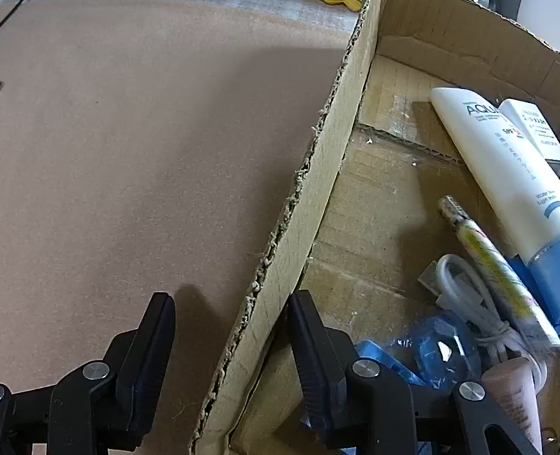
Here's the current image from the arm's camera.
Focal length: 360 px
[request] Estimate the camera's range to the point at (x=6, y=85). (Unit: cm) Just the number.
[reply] 18.4
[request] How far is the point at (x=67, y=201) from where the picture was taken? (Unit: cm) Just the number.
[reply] 14.9
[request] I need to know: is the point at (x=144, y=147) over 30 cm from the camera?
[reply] no
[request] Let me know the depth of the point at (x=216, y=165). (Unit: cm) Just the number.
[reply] 16.8
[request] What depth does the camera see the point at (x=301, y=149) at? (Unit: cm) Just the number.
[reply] 17.8
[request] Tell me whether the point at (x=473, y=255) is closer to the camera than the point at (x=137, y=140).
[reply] yes
